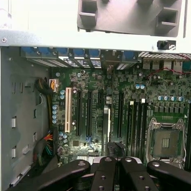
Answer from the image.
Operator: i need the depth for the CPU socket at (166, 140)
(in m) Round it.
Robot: The CPU socket at (166, 140) sits about 0.31 metres away.
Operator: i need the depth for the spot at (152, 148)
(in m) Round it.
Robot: The spot at (152, 148) sits about 0.32 metres away.
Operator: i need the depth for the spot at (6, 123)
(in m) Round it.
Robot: The spot at (6, 123) sits about 0.19 metres away.
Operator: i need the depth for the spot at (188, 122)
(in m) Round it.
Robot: The spot at (188, 122) sits about 0.31 metres away.
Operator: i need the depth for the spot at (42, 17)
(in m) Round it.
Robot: The spot at (42, 17) sits about 0.33 metres away.
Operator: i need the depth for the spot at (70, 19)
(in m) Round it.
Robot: The spot at (70, 19) sits about 0.33 metres away.
